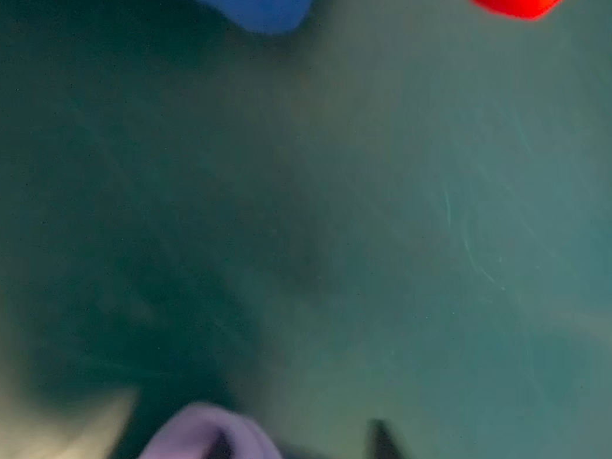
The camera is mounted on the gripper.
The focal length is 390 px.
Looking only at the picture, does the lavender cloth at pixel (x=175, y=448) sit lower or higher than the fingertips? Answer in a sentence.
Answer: The lavender cloth at pixel (x=175, y=448) is lower in the picture.
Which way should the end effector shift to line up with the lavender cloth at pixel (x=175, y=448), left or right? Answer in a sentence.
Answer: It's left for the lavender cloth at pixel (x=175, y=448).
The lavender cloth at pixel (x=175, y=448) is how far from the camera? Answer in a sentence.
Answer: I'd estimate 4.0 inches.
